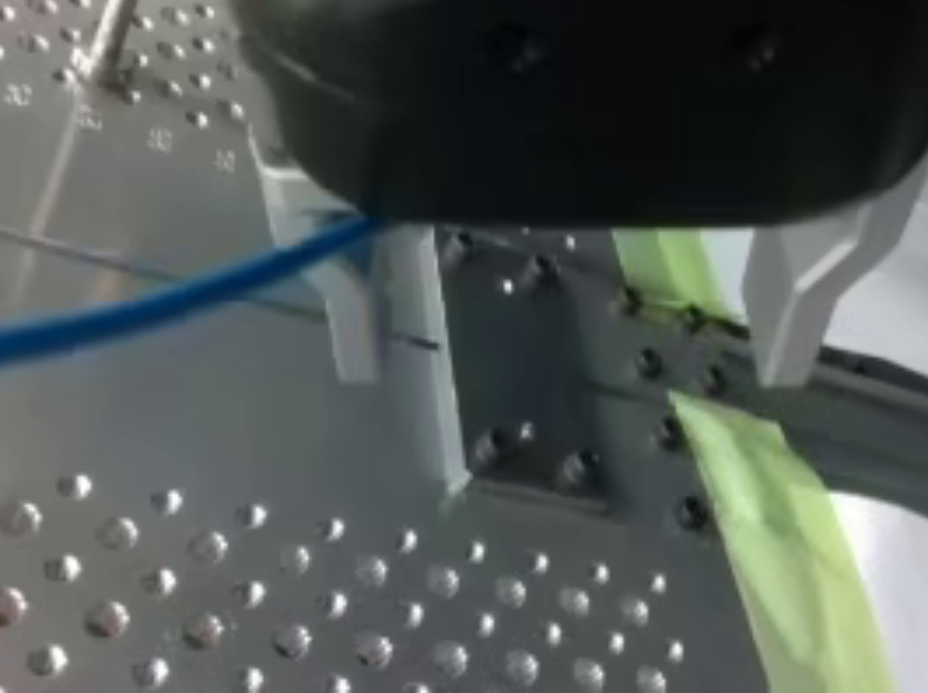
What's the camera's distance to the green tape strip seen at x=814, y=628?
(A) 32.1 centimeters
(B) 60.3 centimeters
A
